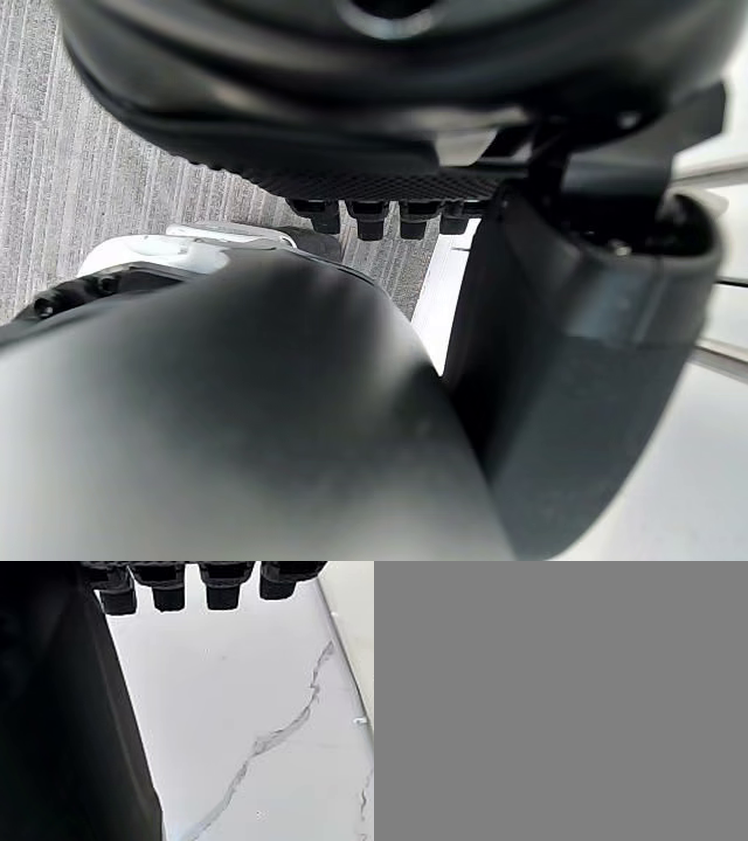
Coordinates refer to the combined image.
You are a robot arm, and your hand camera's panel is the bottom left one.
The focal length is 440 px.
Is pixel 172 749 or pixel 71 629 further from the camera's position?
pixel 172 749

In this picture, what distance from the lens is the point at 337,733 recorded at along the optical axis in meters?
0.460

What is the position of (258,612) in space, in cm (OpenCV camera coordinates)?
(7.9, -9.9, 48.6)

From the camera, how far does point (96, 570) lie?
3.53 inches

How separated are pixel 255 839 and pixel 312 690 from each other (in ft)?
0.552

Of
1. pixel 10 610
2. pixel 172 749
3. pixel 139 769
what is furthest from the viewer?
pixel 172 749

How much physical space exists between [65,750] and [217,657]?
17.65 inches

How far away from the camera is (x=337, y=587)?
18.60 inches

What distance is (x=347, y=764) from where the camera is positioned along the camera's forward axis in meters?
0.456

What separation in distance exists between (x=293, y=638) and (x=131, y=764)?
1.431ft

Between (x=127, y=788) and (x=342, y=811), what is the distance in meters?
0.438

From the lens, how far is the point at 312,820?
18.02 inches

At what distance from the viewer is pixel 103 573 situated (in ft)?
0.310

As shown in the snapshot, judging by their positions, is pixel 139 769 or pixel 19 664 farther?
pixel 139 769

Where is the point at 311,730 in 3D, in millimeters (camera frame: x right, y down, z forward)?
(130, 31, 465)

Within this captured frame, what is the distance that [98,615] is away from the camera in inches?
2.56

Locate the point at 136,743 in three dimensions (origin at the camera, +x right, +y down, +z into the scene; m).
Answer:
(-0.009, 0.007, 0.073)

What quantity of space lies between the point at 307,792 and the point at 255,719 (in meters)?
0.093

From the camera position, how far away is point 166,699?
500mm

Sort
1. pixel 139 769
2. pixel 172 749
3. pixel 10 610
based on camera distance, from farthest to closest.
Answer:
pixel 172 749 → pixel 139 769 → pixel 10 610

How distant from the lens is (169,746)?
49.5 centimetres
